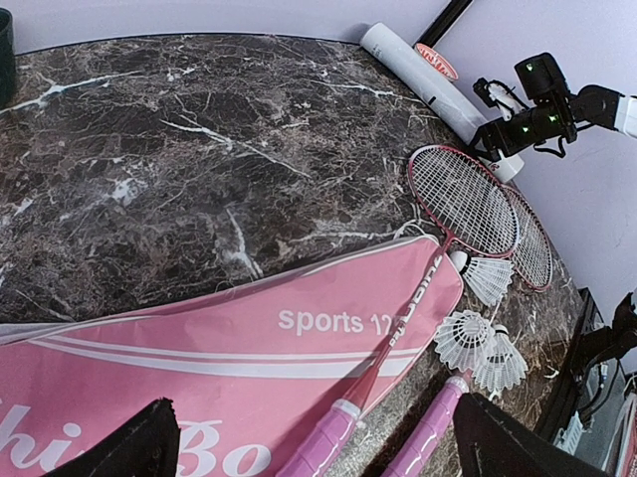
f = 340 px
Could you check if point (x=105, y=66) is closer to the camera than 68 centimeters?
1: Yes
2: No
1
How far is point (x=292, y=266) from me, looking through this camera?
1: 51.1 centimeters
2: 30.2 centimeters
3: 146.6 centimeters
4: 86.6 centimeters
2
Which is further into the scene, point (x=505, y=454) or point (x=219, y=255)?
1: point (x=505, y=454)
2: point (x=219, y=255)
2
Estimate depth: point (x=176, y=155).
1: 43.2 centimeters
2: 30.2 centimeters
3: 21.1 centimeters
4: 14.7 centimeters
2
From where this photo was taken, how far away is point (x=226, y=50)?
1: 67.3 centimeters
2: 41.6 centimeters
2
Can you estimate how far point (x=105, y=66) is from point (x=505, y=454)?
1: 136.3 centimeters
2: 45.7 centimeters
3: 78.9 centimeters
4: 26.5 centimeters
2
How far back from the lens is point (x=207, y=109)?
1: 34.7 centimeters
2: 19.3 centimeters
1
